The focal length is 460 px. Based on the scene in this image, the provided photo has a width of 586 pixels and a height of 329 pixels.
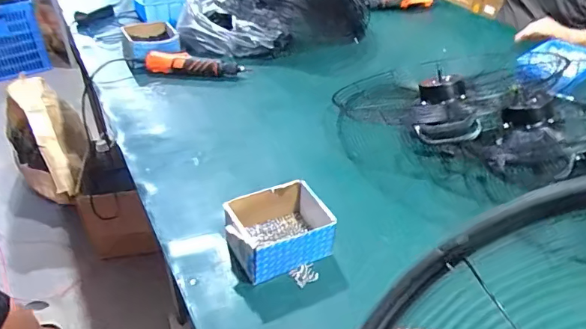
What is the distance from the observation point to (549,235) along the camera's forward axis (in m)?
0.34

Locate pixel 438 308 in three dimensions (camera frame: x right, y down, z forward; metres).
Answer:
(0.116, 0.114, 0.363)

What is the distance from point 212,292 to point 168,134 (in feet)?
1.34

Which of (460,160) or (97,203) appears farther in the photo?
(97,203)

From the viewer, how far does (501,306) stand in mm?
349

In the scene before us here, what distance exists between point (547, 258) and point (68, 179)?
1.47 m

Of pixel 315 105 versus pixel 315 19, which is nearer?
pixel 315 105

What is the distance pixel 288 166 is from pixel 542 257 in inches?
21.67

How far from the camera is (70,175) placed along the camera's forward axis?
1.50m

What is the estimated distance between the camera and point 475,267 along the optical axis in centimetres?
35.5

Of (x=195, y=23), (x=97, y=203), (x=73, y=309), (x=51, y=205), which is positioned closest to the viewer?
(x=195, y=23)

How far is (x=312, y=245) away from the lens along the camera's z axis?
64.6 cm

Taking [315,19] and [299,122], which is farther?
[315,19]

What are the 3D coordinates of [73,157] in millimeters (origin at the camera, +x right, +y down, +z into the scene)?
(-737, -24, 1537)

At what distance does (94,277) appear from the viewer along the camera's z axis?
1.81 metres

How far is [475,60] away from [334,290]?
0.73m

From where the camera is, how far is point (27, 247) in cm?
165.2

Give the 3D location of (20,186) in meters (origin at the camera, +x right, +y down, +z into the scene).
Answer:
(-1.015, 0.082, 1.703)

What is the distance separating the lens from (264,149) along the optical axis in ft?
2.91

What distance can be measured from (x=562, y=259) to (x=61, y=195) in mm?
1505

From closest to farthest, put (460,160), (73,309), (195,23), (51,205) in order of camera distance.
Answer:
1. (460,160)
2. (195,23)
3. (73,309)
4. (51,205)

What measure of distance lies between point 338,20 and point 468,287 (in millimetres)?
1087

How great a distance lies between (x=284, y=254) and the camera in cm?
62.6
